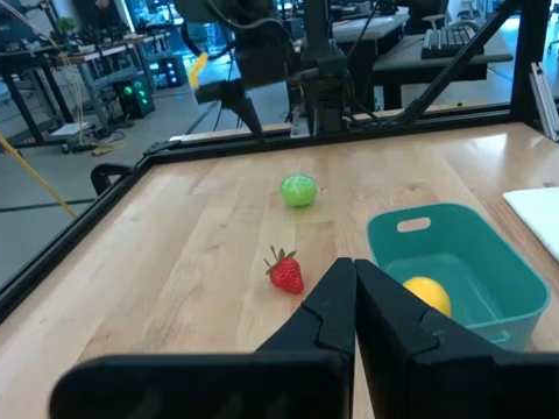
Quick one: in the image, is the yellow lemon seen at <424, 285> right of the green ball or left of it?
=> right
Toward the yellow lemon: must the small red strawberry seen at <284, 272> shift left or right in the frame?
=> right
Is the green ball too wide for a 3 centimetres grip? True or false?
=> true
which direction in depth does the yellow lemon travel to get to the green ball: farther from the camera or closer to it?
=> farther
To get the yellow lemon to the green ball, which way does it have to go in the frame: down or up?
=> up
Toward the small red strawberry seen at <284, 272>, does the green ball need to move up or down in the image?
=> down
